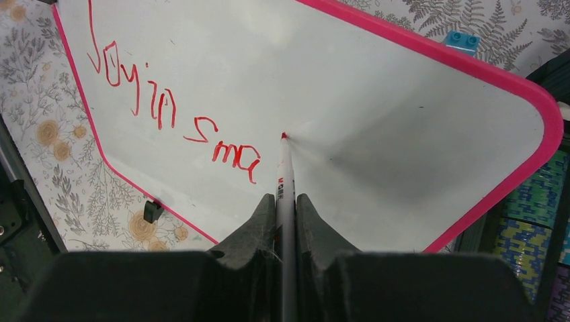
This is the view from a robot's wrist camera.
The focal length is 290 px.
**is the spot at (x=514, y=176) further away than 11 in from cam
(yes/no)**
no

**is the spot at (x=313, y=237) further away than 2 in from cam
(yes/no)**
yes

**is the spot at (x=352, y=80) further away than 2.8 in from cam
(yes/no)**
yes

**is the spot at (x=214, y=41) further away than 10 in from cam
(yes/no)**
no

